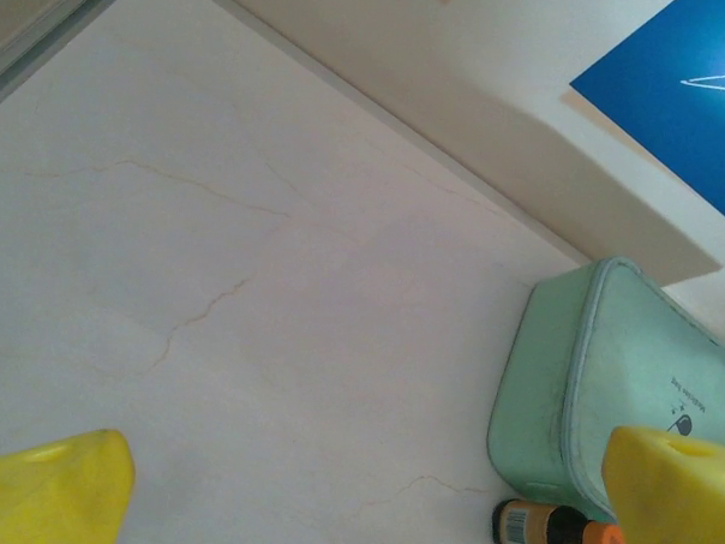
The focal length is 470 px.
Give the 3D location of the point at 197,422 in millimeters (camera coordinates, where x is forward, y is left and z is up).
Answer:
(315, 111, -101)

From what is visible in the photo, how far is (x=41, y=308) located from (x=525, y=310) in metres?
0.415

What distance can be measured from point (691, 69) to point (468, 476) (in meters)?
0.375

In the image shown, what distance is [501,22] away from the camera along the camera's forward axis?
39.4cm

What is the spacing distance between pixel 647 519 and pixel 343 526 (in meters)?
0.298

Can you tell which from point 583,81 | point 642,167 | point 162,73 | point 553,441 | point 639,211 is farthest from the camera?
point 639,211

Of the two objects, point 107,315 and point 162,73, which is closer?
point 107,315

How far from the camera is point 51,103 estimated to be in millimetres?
336

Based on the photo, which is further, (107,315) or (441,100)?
(441,100)

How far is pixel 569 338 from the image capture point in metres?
0.399

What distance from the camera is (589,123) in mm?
442

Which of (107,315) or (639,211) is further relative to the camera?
(639,211)

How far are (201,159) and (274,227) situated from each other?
79 mm

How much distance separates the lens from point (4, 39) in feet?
1.102

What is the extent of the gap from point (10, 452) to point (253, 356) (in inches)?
5.99

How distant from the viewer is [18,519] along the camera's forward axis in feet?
0.216

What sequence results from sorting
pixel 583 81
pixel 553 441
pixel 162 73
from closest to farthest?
pixel 553 441 → pixel 162 73 → pixel 583 81

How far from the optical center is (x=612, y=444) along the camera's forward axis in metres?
0.090

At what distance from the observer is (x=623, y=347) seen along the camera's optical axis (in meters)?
0.399

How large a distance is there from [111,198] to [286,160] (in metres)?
0.144

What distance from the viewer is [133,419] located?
11.74 inches

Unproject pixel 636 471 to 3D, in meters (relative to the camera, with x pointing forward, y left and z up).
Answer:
(0.083, -0.049, -0.035)

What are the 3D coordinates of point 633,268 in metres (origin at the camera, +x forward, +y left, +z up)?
(0.437, -0.251, 0.003)
